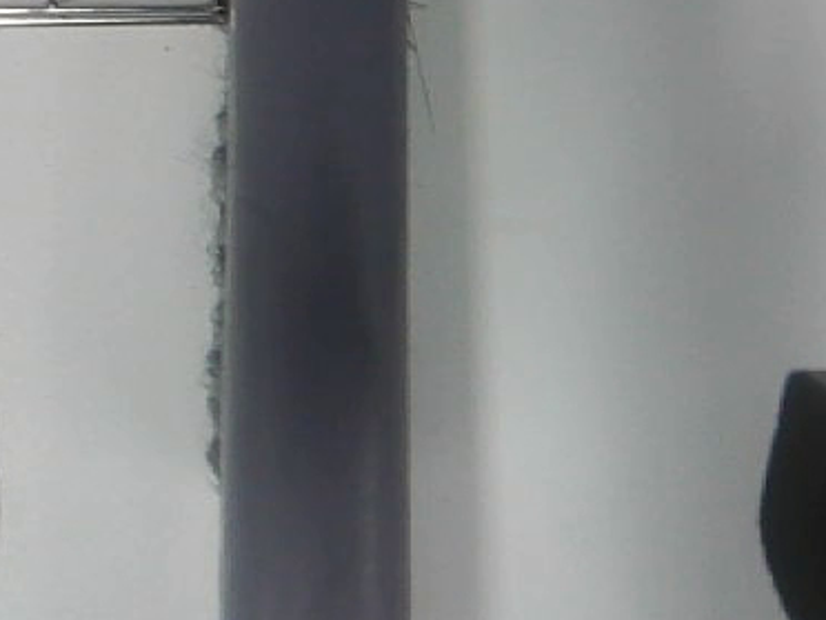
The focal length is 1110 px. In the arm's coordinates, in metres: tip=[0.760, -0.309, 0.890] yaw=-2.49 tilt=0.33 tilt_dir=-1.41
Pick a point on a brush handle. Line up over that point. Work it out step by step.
Brush handle: pixel (318, 245)
Where the gripper would land: (329, 352)
Offset right in the picture ≈ -0.001 m
Offset up in the picture ≈ 0.015 m
Picture right, in the arm's axes = (cos(yaw), sin(yaw)) = (cos(-2.49), sin(-2.49)) = (-0.795, -0.606)
Picture up, in the arm's axes = (-sin(yaw), cos(yaw)) = (0.606, -0.795)
Move = offset right × picture right + offset up × picture up = -0.001 × (-0.795, -0.606) + 0.015 × (0.606, -0.795) = (0.010, -0.011) m
Target = tip + move = (0.760, -0.309) + (0.010, -0.011) = (0.770, -0.320) m
Distance to move = √(0.010² + (-0.011)²) = 0.015 m
Lined up already (within 0.02 m)? 0.015 < 0.02, so yes
